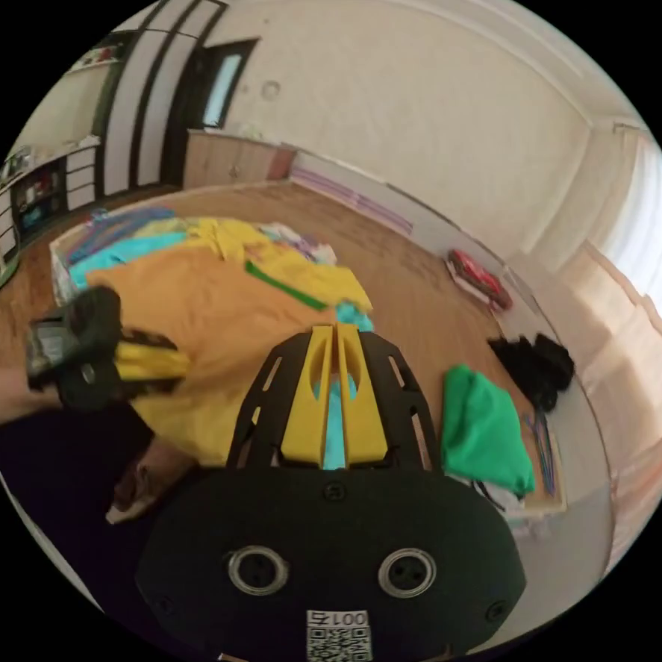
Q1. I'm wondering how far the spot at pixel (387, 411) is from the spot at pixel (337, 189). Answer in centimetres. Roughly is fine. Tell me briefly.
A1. Looks like 208cm.

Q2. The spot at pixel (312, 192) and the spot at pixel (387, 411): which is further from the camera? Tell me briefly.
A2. The spot at pixel (312, 192) is the more distant one.

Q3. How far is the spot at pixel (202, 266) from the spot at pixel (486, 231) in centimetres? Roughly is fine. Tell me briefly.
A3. About 217cm.

